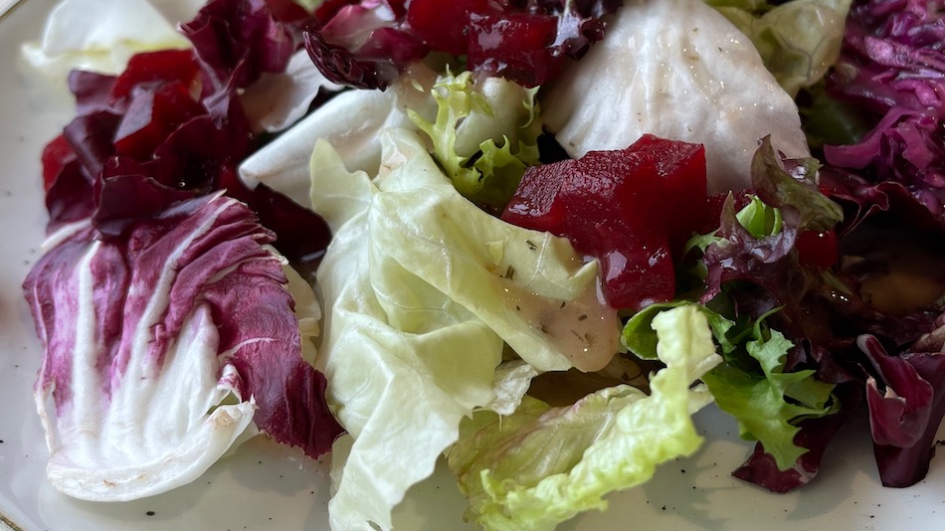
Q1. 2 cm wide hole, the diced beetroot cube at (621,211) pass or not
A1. no

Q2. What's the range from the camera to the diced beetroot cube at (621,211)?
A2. 29.3 cm, roughly.

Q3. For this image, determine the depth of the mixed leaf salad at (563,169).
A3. I'd estimate 30.2 cm.

